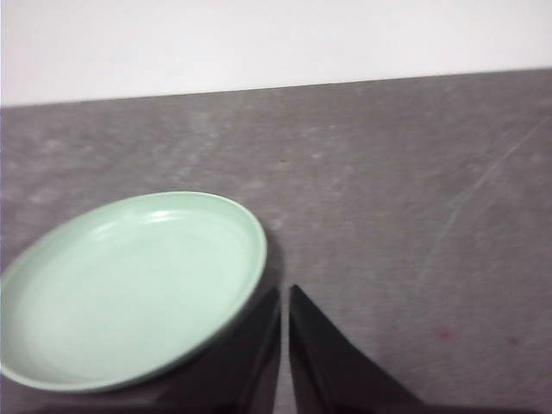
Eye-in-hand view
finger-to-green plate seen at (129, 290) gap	22.1 cm
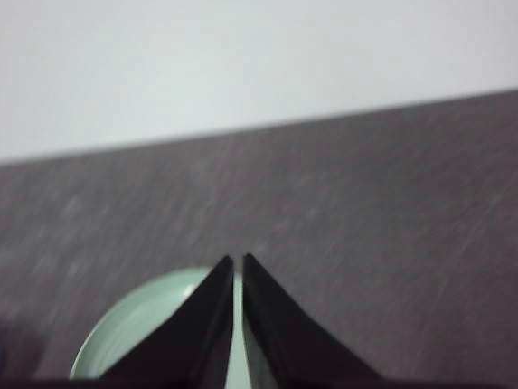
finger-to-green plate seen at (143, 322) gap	36.0 cm
